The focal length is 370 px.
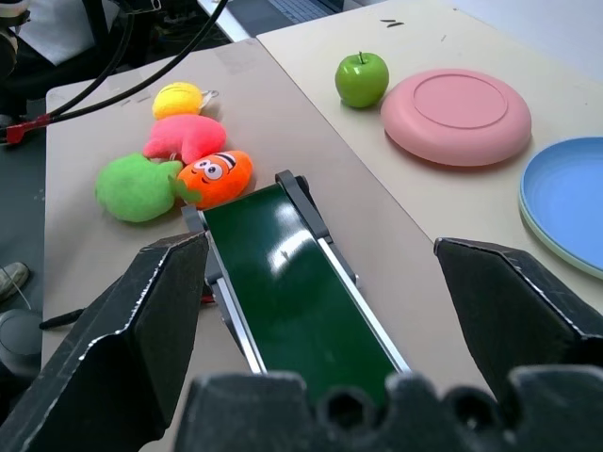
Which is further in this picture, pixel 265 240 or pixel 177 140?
pixel 177 140

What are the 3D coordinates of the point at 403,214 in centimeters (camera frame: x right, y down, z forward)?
(11.5, -1.1, 40.3)

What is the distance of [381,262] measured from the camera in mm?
365

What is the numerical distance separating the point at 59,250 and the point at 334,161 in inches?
13.04

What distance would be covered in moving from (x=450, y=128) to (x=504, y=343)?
1.309 ft

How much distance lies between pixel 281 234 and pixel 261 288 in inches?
2.16

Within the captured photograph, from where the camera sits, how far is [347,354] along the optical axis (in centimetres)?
25.0

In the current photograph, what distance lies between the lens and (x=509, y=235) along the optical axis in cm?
37.1

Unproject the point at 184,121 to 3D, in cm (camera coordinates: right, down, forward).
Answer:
(-13.9, -12.8, 46.3)

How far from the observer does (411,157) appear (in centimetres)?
46.1

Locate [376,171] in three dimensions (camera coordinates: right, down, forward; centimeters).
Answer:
(9.6, -6.3, 44.9)

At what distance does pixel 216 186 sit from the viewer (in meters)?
0.403

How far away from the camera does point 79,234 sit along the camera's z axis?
1.376 feet

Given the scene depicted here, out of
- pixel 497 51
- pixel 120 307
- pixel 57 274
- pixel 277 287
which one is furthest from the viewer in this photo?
pixel 497 51

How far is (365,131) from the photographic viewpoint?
1.653ft

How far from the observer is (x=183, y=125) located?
45.6cm

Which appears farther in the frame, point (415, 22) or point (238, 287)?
point (415, 22)

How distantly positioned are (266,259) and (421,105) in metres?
0.290

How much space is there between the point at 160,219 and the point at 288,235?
0.594 feet

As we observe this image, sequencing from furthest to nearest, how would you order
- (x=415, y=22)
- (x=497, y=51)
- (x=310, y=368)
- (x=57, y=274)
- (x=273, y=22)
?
(x=273, y=22), (x=415, y=22), (x=497, y=51), (x=57, y=274), (x=310, y=368)

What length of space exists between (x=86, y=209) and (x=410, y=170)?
38.9cm

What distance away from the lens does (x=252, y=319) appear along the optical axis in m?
0.272
